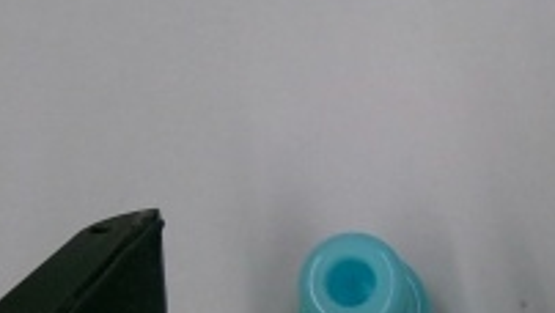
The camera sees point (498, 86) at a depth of 0.145 meters.
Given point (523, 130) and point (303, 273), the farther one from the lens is point (523, 130).
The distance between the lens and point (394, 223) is 0.135 meters.
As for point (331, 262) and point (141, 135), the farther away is point (141, 135).
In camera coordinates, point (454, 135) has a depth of 0.141 meters.
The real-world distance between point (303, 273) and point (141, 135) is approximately 0.078 meters.
